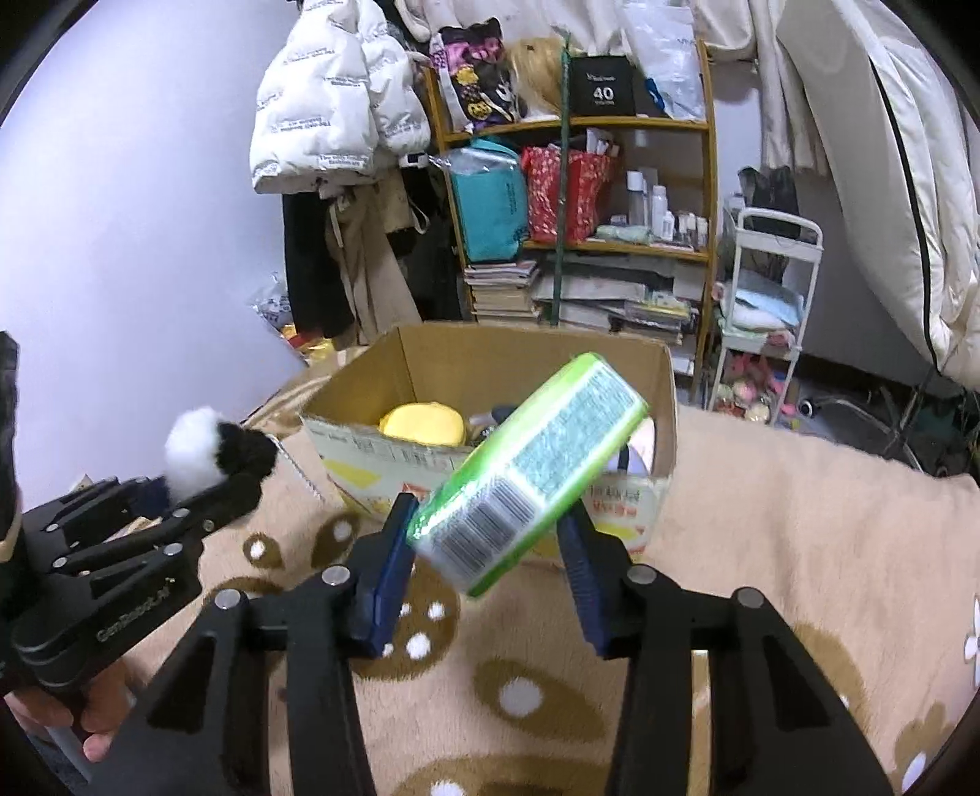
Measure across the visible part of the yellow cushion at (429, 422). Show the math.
True span ≈ 7.9 cm
Edges: (379, 420), (466, 425)
Span in pixels = √((466 − 379)² + (425 − 420)²) = 87 px
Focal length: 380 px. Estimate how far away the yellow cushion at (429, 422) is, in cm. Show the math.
Depth = focal length × true span / span in pixels = 380 × 7.9 / 87 = 34.5 cm
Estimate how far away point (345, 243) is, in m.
0.945
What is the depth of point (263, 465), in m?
0.156
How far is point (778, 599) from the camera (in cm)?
18.6
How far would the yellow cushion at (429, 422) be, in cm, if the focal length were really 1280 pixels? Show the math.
Depth = focal length × true span / span in pixels = 1280 × 7.9 / 87 = 116.2 cm
